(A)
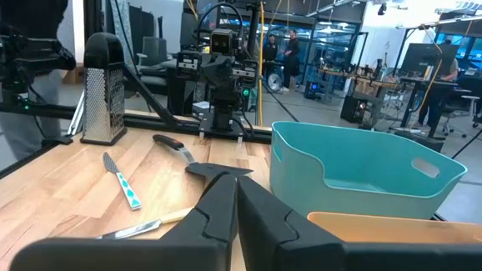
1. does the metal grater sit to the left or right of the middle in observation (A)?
left
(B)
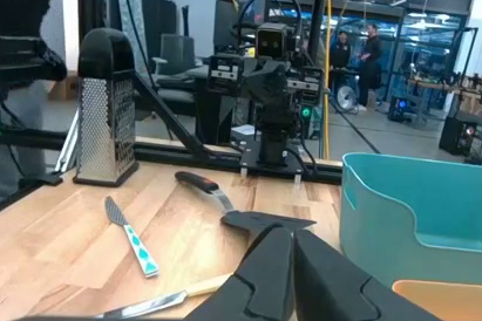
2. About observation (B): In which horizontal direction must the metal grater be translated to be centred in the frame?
right
